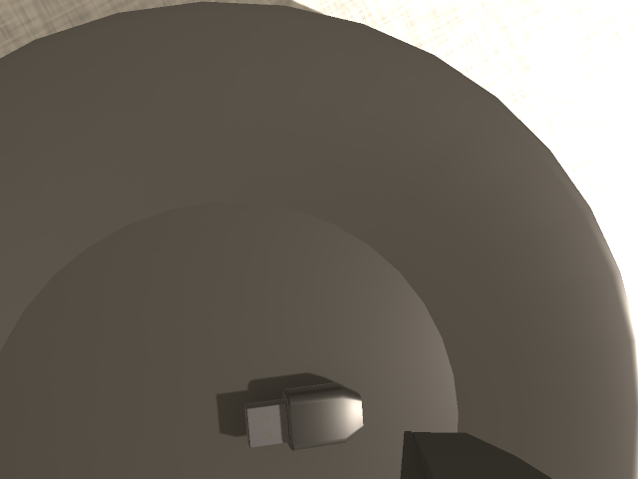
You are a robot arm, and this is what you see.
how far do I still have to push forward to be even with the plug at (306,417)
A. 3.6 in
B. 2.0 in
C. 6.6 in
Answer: A
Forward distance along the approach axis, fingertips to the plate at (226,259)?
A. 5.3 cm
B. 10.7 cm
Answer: B
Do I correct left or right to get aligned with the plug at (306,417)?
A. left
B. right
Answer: B
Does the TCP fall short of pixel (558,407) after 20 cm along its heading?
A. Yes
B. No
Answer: B
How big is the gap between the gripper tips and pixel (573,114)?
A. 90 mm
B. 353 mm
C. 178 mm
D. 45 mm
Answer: C
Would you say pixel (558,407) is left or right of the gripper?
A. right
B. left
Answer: A
